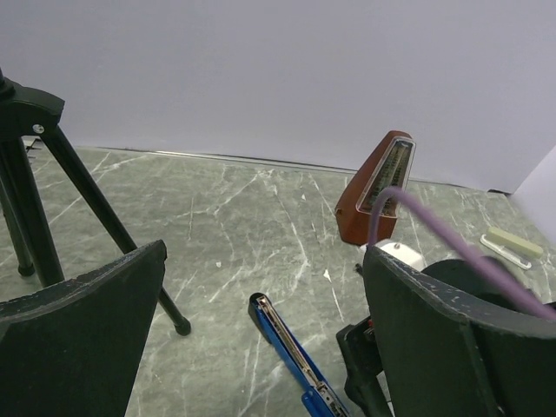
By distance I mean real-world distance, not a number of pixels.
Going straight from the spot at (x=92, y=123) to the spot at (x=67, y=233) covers 27.7 cm.
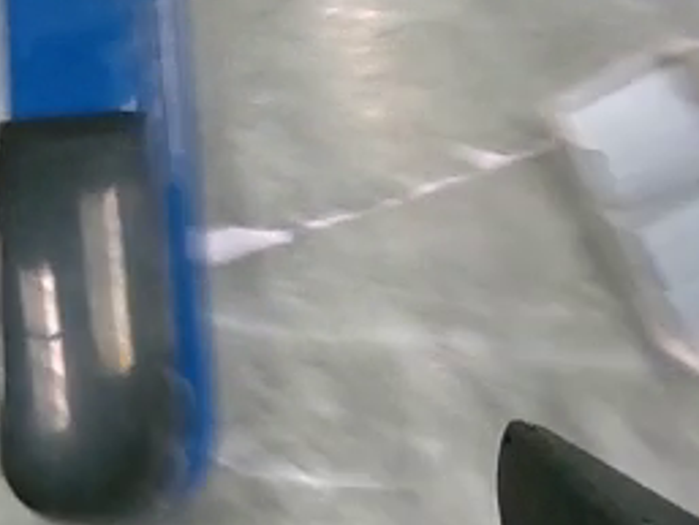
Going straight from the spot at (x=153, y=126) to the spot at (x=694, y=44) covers 11.8 cm.
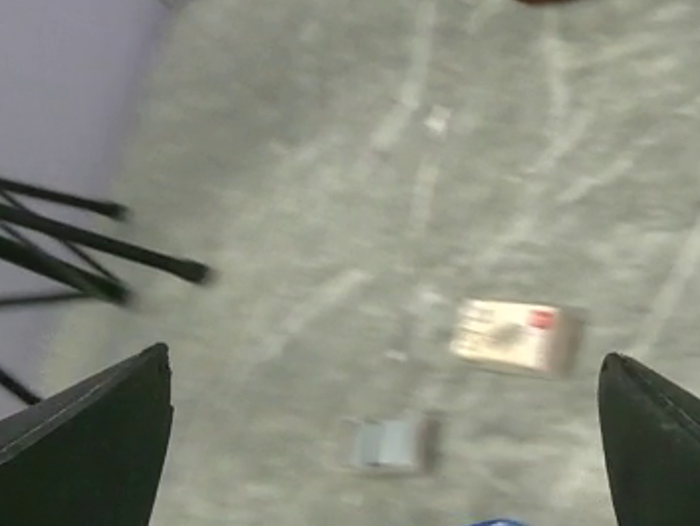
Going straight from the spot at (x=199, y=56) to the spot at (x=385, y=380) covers 52.1 cm.
